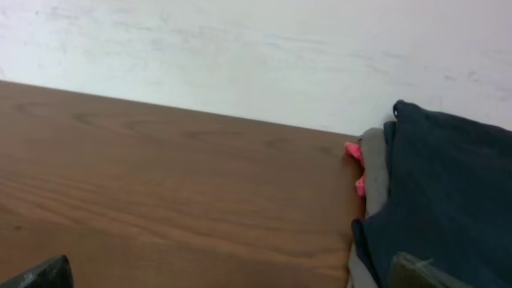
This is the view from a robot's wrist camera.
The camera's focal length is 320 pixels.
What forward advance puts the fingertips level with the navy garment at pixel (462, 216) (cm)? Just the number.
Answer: 20.9
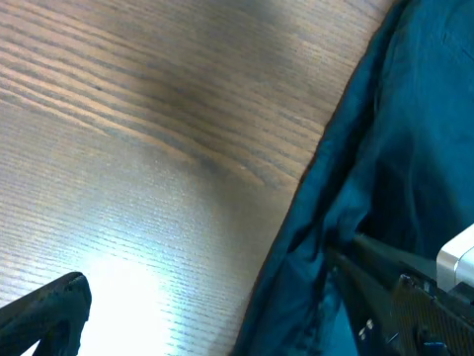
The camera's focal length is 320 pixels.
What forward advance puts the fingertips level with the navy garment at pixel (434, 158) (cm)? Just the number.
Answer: 22.7
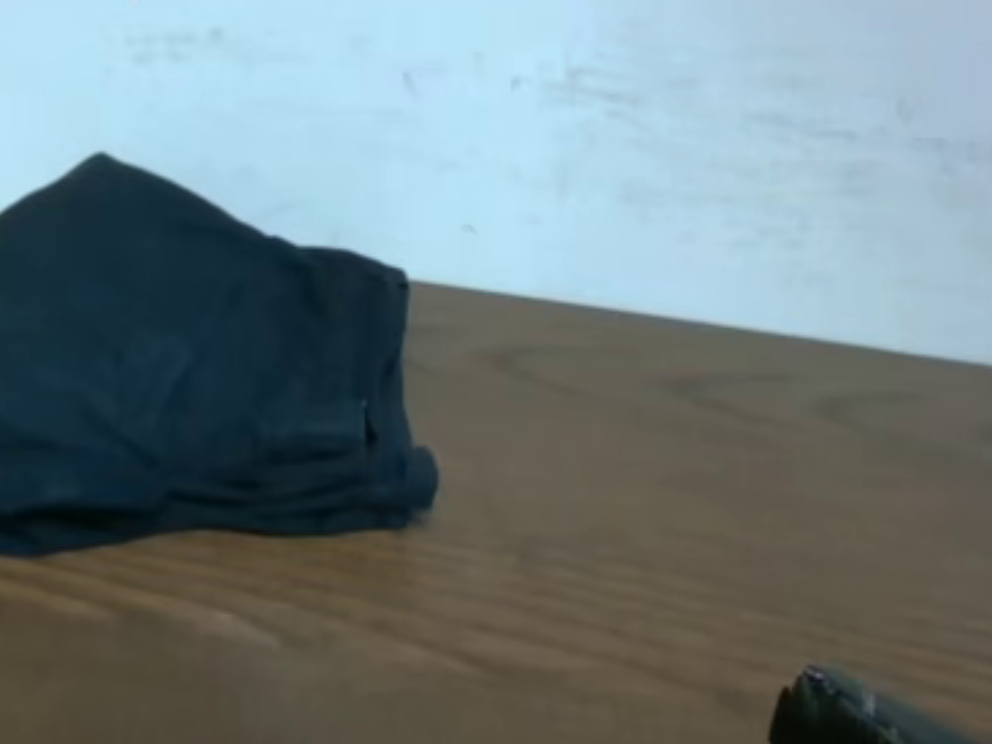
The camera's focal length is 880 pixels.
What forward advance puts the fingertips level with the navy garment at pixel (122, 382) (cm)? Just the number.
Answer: 29.7
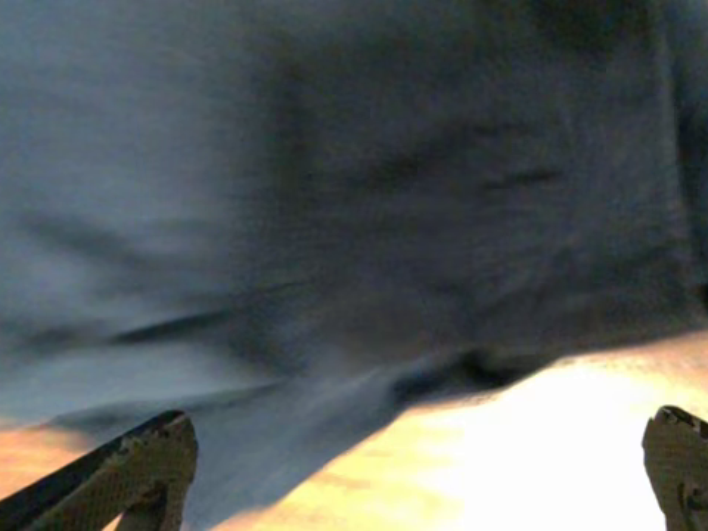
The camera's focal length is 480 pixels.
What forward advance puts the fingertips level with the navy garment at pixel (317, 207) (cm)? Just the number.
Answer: 7.2
